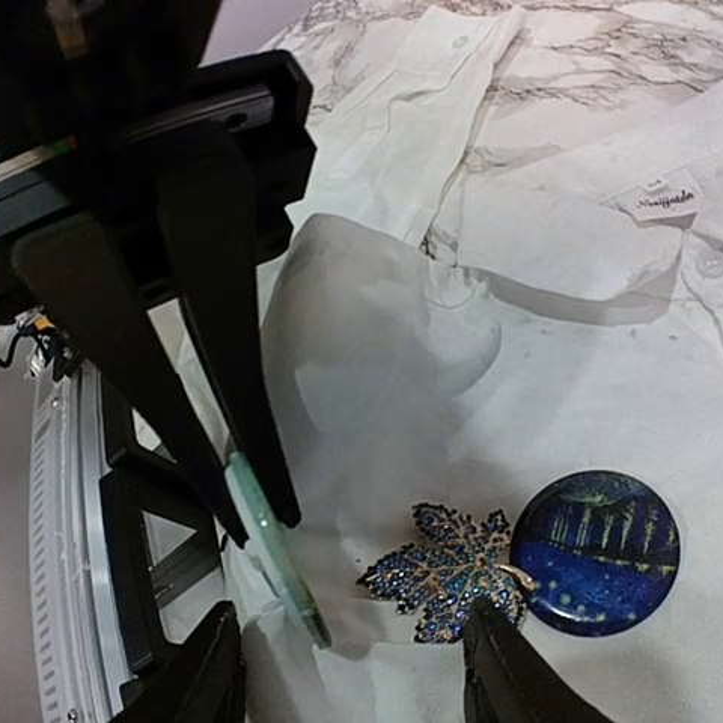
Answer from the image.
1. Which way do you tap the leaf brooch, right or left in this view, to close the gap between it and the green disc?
Left
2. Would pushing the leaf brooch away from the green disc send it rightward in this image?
Yes
